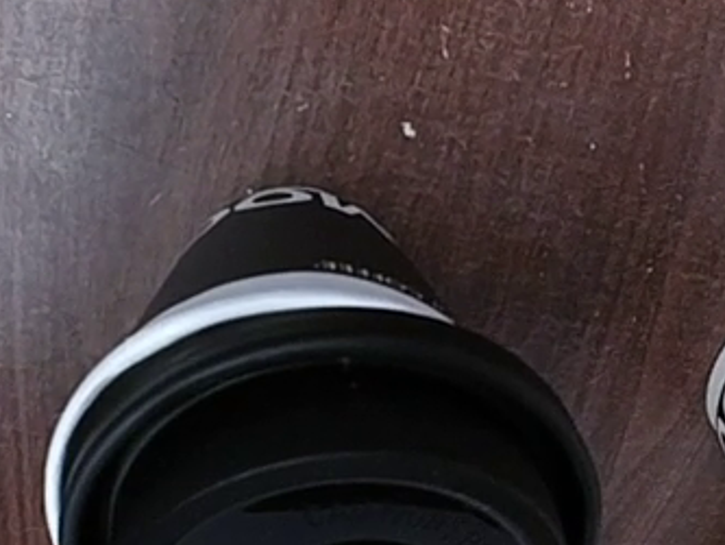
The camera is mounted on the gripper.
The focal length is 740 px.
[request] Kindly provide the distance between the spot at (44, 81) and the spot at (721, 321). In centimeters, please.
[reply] approx 23.4 cm
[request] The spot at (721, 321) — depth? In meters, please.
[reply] It's roughly 0.242 m from the lens.
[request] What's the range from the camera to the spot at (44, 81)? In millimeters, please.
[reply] Its depth is about 188 mm.
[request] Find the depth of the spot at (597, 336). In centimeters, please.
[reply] Its depth is about 23.8 cm.
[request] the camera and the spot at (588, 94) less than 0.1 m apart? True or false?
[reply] false
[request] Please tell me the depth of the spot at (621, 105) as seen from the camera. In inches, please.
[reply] I'd say 8.3 in.
